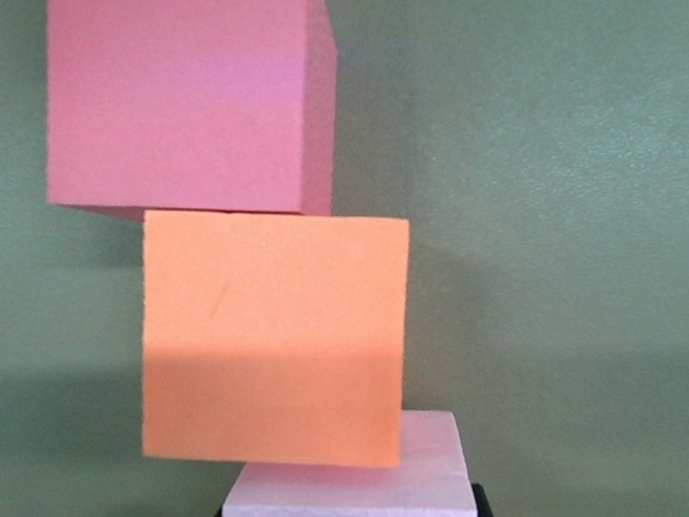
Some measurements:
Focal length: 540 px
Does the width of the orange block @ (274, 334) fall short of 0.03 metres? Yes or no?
no
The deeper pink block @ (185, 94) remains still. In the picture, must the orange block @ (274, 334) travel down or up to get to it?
up
